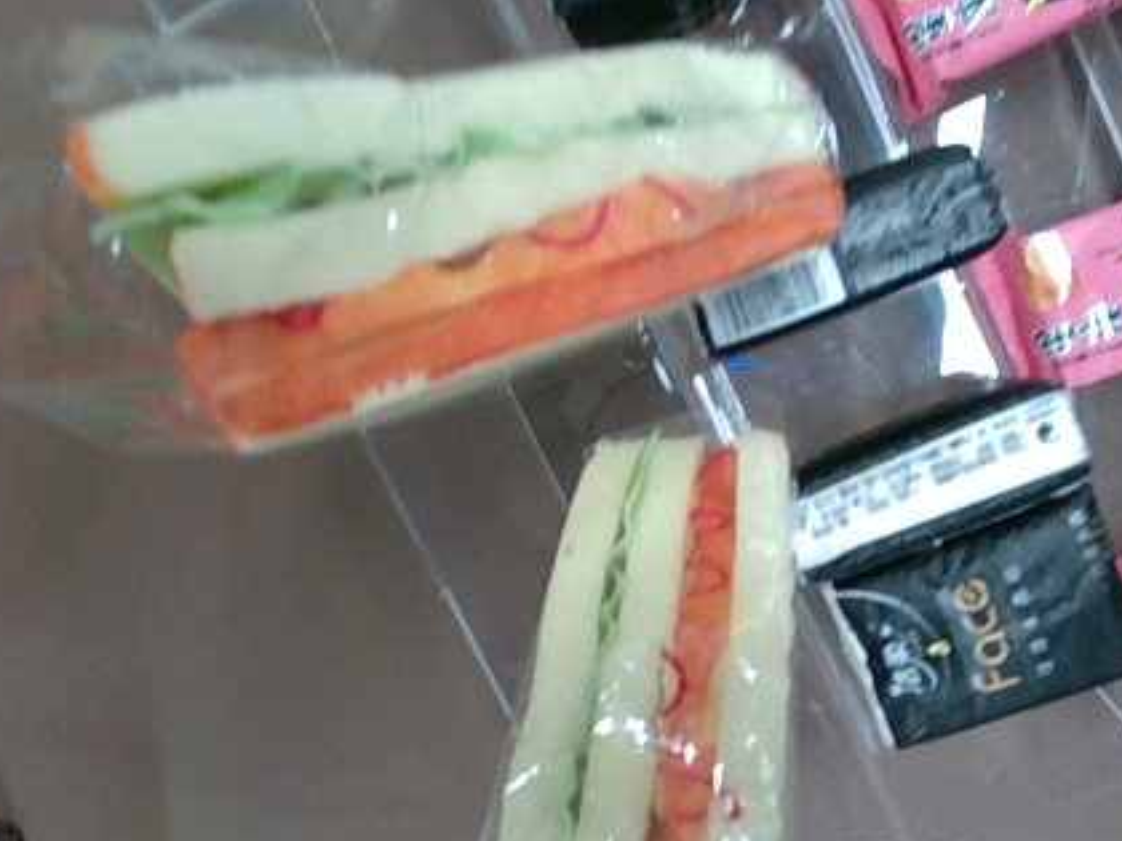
Input: I need the width of the sandwich at x=367, y=238.
Output: 47 millimetres.
